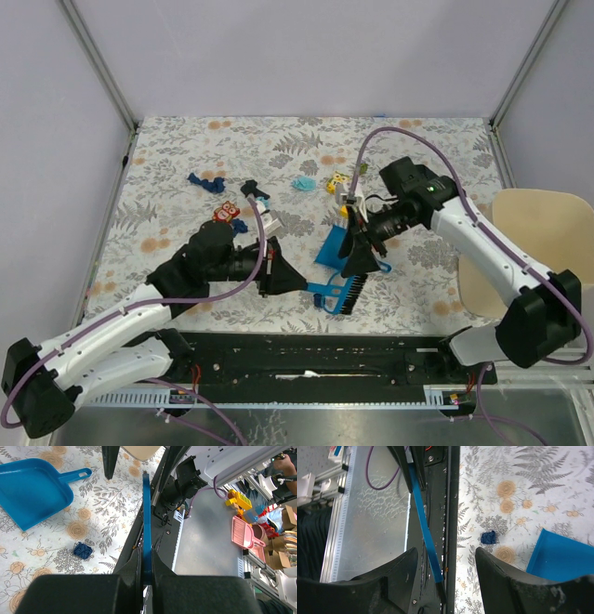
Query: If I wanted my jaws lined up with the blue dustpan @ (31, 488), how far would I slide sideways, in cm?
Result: left 23cm
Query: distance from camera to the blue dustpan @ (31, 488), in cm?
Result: about 29cm
